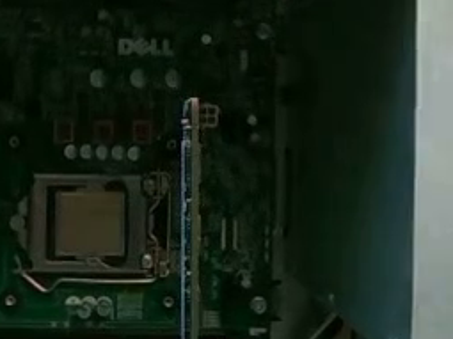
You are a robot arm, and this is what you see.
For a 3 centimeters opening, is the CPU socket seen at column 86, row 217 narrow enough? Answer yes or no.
no

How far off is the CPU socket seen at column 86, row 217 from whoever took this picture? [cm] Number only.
33.1

